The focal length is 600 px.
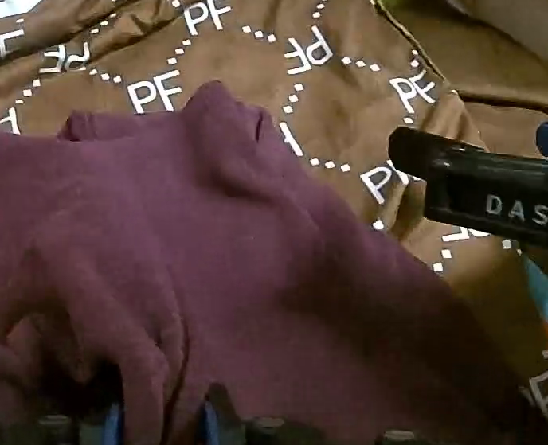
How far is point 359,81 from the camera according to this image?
356 mm

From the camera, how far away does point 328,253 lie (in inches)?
10.55

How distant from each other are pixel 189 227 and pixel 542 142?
0.192 m

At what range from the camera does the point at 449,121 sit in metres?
0.335

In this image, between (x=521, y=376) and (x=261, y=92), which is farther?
(x=261, y=92)

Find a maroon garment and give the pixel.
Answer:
(80,227)

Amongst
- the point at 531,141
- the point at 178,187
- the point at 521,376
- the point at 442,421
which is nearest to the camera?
the point at 442,421

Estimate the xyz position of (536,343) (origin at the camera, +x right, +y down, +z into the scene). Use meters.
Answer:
(0.128, 0.055, 0.261)

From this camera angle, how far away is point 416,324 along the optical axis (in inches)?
9.88

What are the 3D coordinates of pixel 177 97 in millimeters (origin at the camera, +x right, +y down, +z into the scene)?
(-56, -75, 346)

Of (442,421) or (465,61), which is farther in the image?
(465,61)

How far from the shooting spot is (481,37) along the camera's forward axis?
0.426 meters

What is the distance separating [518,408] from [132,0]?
12.84 inches

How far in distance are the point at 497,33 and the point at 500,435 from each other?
324mm

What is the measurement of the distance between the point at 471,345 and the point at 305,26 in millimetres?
228

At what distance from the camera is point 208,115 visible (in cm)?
30.5

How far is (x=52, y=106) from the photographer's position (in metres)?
0.327

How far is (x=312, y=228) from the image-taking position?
0.275 m
